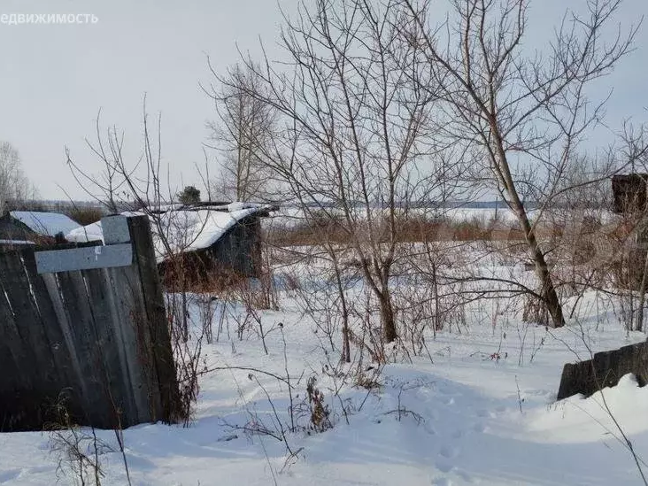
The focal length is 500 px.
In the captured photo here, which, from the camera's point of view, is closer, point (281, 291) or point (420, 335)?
point (420, 335)

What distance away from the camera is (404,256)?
589cm

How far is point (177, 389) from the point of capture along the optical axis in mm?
3607

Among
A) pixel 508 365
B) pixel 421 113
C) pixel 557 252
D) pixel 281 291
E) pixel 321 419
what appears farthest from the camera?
pixel 281 291

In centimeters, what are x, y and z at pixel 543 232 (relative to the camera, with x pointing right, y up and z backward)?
(332, 16, -738)

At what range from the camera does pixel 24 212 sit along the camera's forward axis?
60.9ft

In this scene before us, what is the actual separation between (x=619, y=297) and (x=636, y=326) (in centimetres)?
73

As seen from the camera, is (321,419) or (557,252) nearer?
(321,419)

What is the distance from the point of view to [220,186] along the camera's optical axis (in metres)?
7.40

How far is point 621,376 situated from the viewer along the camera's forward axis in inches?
126

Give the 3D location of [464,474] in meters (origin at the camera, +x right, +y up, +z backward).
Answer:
(0.78, -1.29, -2.75)

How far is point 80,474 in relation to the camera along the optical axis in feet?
8.61

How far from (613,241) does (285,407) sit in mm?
6084

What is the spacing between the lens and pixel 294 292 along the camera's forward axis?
28.8 feet

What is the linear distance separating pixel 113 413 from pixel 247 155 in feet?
11.7

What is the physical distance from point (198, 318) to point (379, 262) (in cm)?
370

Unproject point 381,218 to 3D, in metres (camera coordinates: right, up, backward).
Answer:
(0.65, 0.28, -5.59)

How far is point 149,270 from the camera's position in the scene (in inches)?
135

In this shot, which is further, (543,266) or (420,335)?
(543,266)

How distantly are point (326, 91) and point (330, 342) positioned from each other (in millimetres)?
2746

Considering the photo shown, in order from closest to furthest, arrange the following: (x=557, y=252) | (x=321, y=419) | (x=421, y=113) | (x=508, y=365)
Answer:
(x=321, y=419) < (x=508, y=365) < (x=421, y=113) < (x=557, y=252)

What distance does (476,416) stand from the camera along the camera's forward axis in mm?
3512

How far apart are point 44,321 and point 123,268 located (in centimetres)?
80
